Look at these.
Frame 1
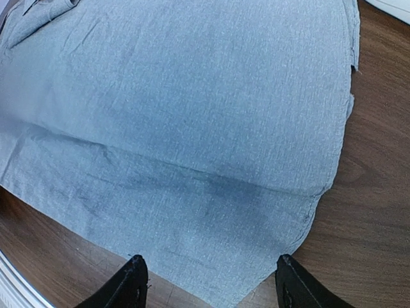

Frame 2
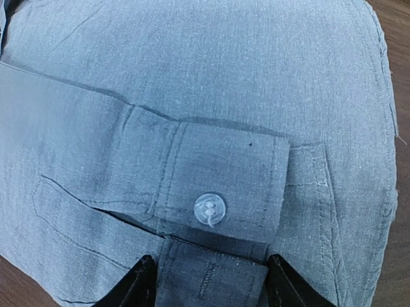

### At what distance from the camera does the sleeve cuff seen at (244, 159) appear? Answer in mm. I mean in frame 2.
92 mm

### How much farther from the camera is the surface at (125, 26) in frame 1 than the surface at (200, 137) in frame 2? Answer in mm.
104 mm

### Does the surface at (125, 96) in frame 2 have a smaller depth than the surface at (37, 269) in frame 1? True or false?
True

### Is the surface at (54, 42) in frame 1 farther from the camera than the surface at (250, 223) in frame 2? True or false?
True

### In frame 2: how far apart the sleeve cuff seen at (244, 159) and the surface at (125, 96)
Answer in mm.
73 mm

